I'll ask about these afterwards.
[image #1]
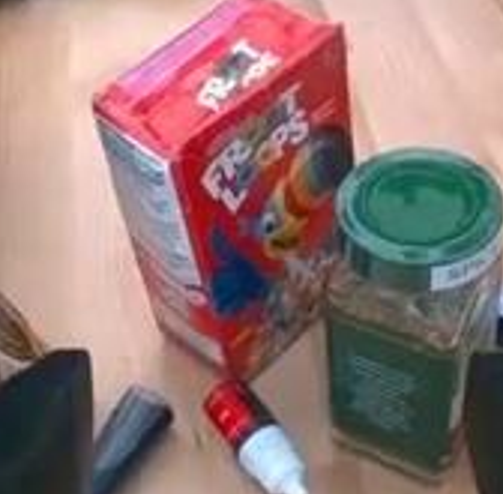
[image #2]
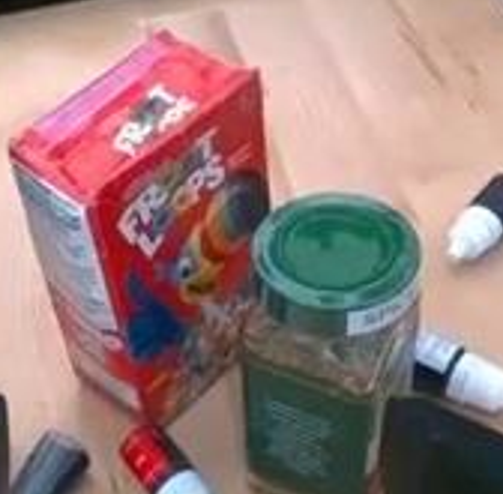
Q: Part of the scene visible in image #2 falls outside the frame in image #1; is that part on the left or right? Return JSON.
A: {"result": "right"}
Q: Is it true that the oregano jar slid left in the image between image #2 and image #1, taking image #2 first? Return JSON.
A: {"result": "no"}
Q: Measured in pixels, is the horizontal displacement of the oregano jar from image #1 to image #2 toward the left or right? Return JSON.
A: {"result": "left"}
